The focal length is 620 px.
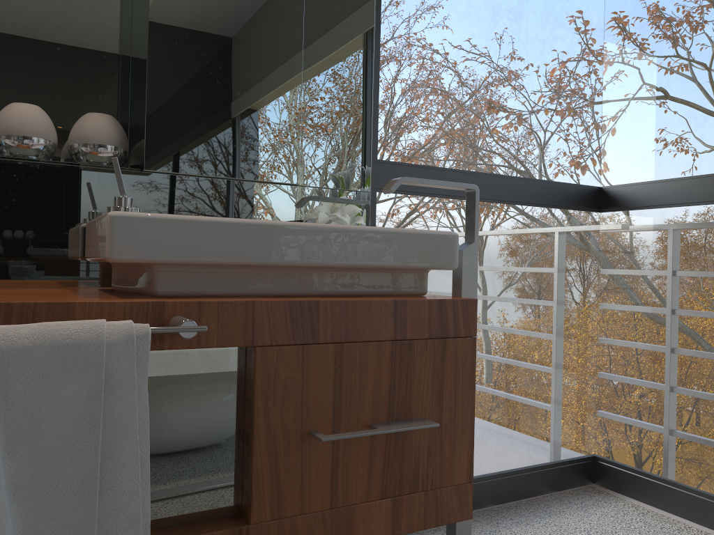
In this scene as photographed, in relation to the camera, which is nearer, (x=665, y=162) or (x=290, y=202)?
(x=290, y=202)

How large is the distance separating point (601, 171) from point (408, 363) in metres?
11.0

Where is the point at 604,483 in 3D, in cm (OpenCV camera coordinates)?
(89, 80, 221)

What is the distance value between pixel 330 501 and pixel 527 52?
4.13 m

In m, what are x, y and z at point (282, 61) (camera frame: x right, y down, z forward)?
(-0.19, -0.52, 1.60)

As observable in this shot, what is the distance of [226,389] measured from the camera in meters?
1.13

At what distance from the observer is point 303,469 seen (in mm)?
1150

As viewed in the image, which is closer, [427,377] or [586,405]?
[427,377]

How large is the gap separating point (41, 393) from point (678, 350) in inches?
253

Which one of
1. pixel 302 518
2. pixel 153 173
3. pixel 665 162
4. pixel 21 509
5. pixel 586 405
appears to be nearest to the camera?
pixel 21 509

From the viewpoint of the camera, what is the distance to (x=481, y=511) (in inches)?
77.3

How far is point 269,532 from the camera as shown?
112 centimetres

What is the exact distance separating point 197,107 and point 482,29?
11.4 ft

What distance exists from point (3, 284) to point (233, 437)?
0.62m

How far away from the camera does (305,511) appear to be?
3.78ft

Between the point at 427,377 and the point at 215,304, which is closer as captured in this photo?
the point at 215,304

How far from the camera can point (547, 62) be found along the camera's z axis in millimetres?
4630

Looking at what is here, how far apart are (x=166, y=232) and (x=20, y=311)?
0.87 ft

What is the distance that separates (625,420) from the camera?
6.46m

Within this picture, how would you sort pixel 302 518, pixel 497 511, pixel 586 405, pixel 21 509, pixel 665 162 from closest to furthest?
pixel 21 509 → pixel 302 518 → pixel 497 511 → pixel 665 162 → pixel 586 405

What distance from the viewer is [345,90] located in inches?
67.4

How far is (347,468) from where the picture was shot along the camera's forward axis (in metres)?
1.20

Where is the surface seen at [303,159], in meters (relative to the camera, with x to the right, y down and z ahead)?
(-0.14, -0.27, 1.65)
